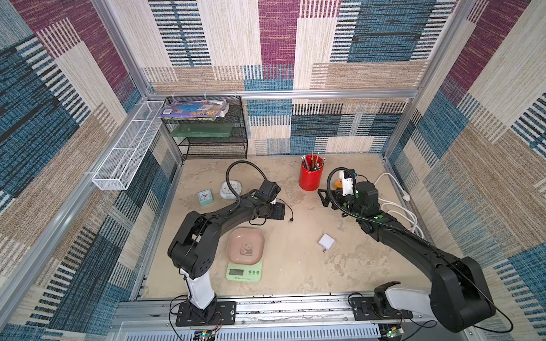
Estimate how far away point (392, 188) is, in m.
1.096
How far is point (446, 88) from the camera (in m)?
0.830
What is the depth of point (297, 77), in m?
0.919
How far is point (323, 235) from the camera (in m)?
0.913
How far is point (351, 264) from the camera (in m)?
0.860
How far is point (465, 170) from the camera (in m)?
0.754
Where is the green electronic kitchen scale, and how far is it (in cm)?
(254, 271), 81.8 cm
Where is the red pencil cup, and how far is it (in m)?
(309, 182), 1.037 m
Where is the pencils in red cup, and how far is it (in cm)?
(312, 164), 103.6 cm
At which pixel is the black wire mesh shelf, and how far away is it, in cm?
(225, 135), 96.2 cm
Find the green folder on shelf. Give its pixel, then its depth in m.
(182, 130), 1.013 m
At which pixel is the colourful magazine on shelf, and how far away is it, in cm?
(195, 108), 84.3 cm
